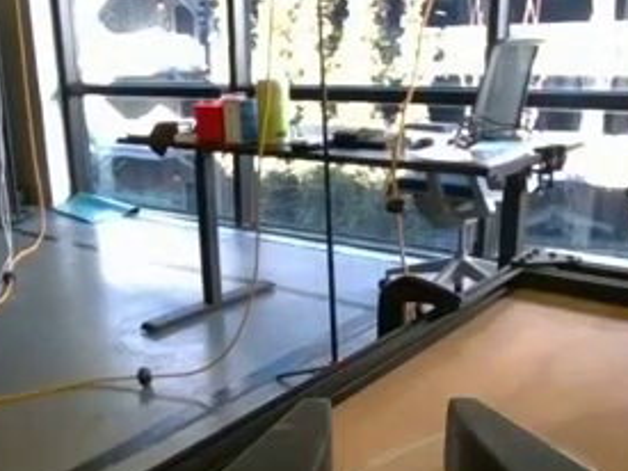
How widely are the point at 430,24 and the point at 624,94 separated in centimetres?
92.5

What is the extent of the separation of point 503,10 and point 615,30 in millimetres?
479

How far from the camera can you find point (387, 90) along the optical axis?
364.5 centimetres

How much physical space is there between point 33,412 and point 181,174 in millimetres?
2369

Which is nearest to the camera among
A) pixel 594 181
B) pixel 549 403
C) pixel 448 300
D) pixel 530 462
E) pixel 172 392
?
pixel 530 462

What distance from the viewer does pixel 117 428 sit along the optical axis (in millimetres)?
2121

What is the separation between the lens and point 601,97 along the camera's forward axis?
312.7 centimetres

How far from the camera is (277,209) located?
12.706 ft

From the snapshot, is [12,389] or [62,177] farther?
[62,177]

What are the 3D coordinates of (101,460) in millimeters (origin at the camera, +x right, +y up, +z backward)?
(-579, -612, -1955)

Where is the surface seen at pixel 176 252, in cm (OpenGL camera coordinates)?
(-72.0, -9.5, -387.3)

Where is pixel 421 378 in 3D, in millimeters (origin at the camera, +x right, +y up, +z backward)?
(85, -113, -579)

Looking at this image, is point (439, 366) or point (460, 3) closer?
point (439, 366)

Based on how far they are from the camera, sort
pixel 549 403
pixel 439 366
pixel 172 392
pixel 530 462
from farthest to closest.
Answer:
pixel 172 392, pixel 439 366, pixel 549 403, pixel 530 462

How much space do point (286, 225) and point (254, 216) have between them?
0.172m

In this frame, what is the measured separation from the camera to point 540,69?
10.665 feet

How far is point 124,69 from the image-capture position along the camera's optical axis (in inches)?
178.33

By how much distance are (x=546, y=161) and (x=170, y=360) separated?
4.693 ft

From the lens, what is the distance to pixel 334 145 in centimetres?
232.4

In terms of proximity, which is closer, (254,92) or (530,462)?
(530,462)

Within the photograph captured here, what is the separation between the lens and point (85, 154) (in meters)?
4.792

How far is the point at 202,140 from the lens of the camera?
249.4 centimetres

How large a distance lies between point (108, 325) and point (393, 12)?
1950 millimetres
